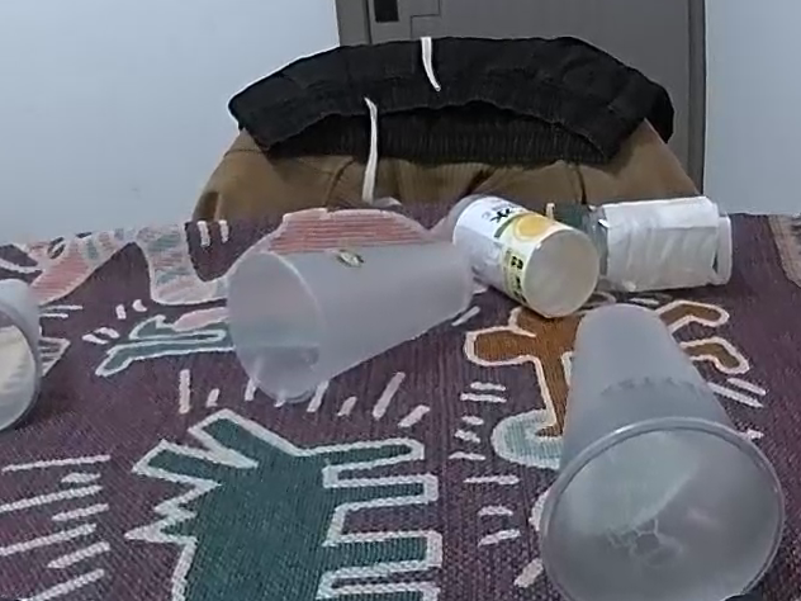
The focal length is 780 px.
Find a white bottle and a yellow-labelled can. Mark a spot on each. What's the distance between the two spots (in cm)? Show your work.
White bottle: at (666, 245), depth ≈ 50.9 cm
Yellow-labelled can: at (526, 258), depth ≈ 48.8 cm
Gap across the image ≈ 10.6 cm
Depth gap = 50.9 - 48.8 = 2.1 cm
Straight-line distance = sqrt(gap across the image^2 + depth gap^2) = sqrt(10.6^2 + 2.1^2) = 10.8 cm
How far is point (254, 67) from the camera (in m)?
1.739
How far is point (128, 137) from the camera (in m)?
1.821
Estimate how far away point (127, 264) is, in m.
0.644
